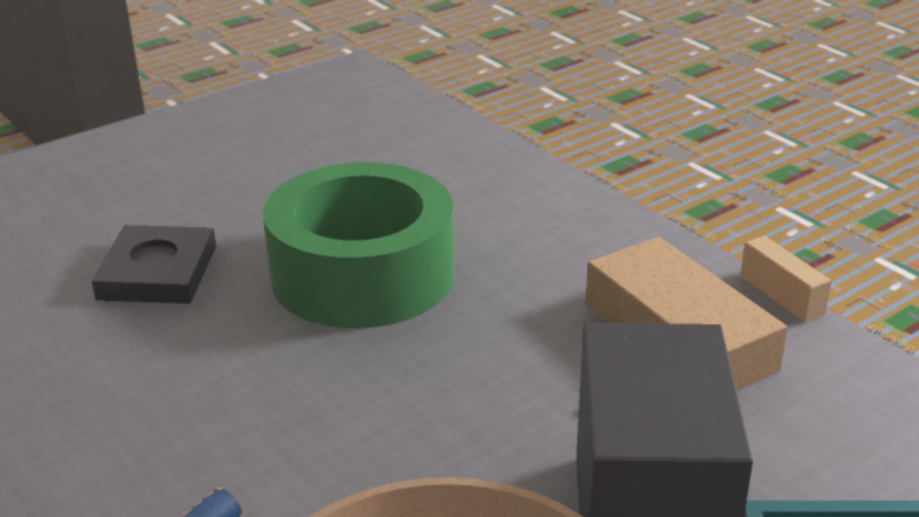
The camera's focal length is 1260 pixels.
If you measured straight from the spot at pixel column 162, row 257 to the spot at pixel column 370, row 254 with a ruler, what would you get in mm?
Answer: ~149 mm.
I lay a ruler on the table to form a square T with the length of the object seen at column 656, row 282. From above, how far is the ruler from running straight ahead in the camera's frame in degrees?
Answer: ~59 deg.
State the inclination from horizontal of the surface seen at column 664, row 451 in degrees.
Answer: ~1 deg.
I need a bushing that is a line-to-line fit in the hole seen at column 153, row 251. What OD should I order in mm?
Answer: ~28 mm.
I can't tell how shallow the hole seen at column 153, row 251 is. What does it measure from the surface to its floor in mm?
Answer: ~4 mm.
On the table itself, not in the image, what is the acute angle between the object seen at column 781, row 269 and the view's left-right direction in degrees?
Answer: ~60 deg.
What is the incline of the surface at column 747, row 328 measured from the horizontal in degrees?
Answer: ~0 deg.
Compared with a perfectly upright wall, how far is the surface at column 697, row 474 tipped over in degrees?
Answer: ~0 deg.
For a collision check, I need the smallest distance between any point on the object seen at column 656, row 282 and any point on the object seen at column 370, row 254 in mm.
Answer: ~82 mm.
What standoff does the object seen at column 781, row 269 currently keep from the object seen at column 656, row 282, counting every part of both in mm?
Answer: ~44 mm.
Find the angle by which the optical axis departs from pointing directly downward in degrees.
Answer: ~58 deg.
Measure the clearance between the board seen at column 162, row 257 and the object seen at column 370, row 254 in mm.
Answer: ~41 mm.
